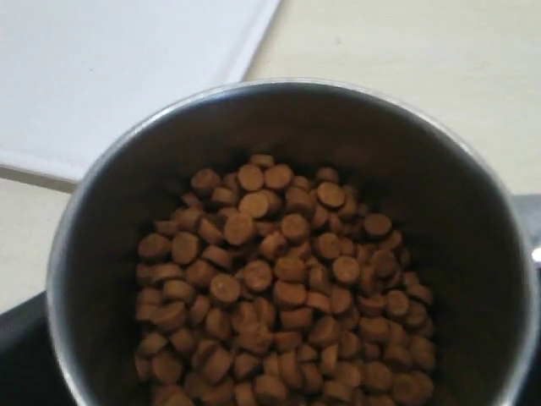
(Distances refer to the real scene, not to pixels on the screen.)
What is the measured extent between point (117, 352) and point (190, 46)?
188 mm

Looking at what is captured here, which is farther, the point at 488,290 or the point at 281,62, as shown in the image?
the point at 281,62

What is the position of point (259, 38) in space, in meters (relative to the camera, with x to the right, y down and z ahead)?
(-0.006, -0.087, 0.245)

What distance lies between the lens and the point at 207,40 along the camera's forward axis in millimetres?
249

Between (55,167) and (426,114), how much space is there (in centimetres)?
17.3

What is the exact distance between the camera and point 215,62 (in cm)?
23.3

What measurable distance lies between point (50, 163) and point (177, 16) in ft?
0.441

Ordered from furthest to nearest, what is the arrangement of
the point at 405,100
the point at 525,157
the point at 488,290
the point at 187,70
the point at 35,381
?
the point at 187,70, the point at 405,100, the point at 525,157, the point at 488,290, the point at 35,381

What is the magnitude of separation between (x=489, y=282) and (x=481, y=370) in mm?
21

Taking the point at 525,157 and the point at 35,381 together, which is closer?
the point at 35,381

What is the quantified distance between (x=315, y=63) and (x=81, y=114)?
0.127 metres

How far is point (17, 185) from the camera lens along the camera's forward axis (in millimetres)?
185

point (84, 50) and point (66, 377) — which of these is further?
point (84, 50)

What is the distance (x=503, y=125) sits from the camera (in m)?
0.197

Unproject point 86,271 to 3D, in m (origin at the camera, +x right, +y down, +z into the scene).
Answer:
(-0.042, 0.019, 0.095)

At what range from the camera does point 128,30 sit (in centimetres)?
26.2

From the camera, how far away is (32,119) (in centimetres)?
21.2

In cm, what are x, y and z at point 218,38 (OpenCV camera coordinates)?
(-3.1, -8.8, 24.9)

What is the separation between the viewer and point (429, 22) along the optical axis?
0.837 ft

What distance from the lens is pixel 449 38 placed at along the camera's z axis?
24.3 cm

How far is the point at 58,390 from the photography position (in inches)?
3.26

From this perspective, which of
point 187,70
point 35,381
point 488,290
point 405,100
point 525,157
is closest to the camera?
point 35,381
